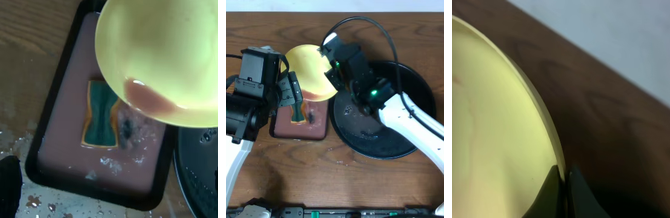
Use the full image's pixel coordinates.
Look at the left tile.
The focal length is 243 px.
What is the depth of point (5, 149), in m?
0.339
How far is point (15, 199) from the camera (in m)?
0.091
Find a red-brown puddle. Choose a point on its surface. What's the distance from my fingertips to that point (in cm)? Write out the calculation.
Where the fingertips would meet: pixel (117, 170), depth: about 9.5 cm
Red-brown puddle: pixel (151, 96), depth: about 23.7 cm
Ahead = object depth - fingertip depth = 23.7 - 9.5 = 14.2 cm
Right of the fingertips: about 3.2 cm
Down from the fingertips: about -2.2 cm
Straight-line distance = sqrt(ahead^2 + right^2 + down^2) = sqrt(14.2^2 + 3.2^2 + (-2.2)^2) = 14.7 cm
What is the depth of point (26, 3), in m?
0.375
